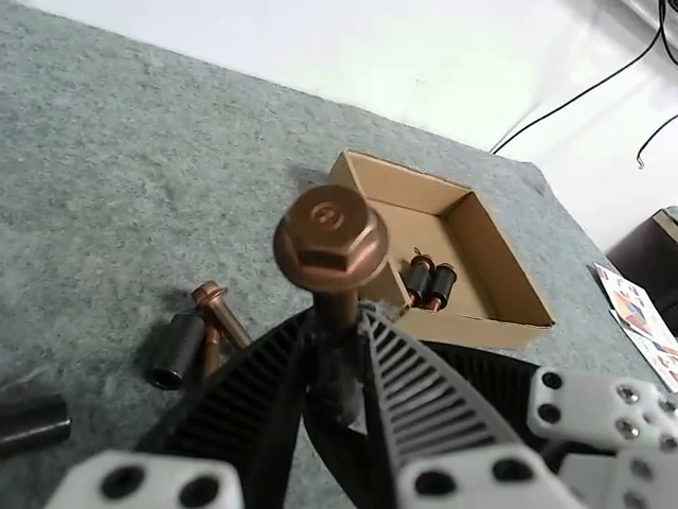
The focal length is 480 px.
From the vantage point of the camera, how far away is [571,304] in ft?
1.613

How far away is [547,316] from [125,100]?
0.356 m

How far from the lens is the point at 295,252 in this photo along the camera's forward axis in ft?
0.280

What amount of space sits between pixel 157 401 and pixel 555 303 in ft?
1.297

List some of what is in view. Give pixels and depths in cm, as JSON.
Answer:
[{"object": "copper hex-head bolt", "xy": [326, 240], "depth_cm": 8.2}, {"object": "dark sleeve", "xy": [175, 351], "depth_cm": 22.2}]

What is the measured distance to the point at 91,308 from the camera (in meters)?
0.230

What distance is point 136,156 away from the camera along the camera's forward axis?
0.315 m

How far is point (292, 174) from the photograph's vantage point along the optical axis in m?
0.395

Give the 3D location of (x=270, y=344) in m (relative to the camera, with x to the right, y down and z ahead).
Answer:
(-0.017, 0.022, 0.119)

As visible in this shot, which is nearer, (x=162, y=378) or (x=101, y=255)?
(x=162, y=378)

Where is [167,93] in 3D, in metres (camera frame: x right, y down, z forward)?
(-0.135, -0.128, 0.380)

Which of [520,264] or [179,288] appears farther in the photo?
[520,264]

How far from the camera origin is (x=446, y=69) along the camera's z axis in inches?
22.31

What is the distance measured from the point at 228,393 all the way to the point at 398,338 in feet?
0.128

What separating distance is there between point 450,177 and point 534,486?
517 mm

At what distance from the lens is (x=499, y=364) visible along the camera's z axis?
0.461 feet

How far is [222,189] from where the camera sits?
13.30 inches

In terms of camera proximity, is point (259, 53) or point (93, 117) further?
point (259, 53)
